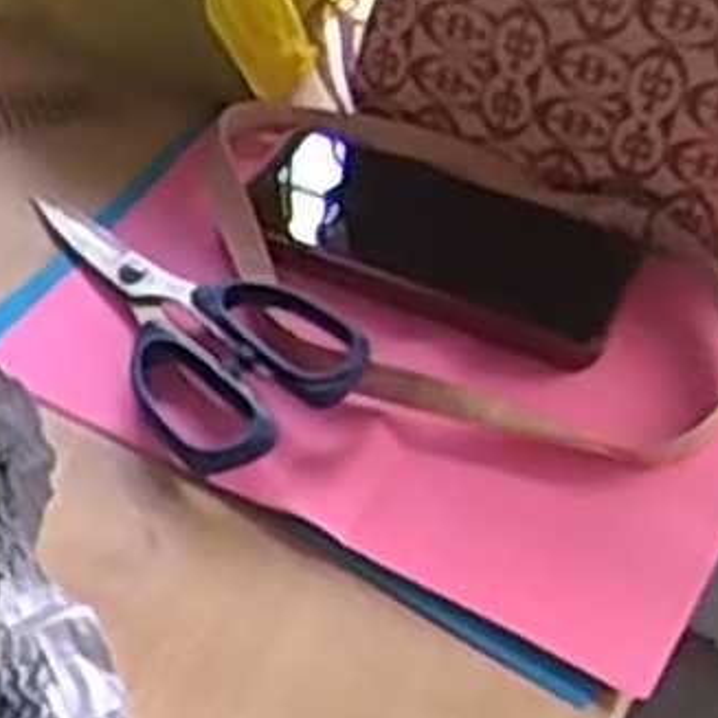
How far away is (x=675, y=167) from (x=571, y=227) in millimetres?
53

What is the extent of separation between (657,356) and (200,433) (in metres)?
0.19

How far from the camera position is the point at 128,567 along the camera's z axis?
22.42 inches

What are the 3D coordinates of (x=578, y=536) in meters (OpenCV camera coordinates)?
(0.085, 0.069, 0.635)

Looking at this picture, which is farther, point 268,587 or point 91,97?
point 91,97

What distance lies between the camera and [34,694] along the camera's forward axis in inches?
20.74

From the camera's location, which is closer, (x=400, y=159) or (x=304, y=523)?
(x=304, y=523)

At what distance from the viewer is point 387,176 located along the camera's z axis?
780 mm

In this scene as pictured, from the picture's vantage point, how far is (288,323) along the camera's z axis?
2.137 feet

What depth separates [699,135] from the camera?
697 mm

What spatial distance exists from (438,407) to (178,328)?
10.6 cm

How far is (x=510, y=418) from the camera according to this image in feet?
2.07

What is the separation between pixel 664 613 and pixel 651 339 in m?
0.12

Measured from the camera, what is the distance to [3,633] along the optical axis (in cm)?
54.0

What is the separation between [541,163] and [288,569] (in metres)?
0.24

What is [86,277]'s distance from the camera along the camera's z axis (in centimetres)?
66.8

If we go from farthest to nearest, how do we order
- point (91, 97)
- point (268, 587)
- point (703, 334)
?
point (91, 97), point (703, 334), point (268, 587)

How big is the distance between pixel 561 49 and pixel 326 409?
19.3 centimetres

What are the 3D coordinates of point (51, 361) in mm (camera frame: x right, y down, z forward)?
(-124, 1, 650)

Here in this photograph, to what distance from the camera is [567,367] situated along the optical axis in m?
0.67

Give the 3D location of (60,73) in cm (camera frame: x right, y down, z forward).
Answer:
(-14.1, -13.5, 76.3)

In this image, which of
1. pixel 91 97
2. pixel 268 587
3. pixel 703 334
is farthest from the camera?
pixel 91 97

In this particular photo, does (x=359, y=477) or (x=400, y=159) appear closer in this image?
(x=359, y=477)
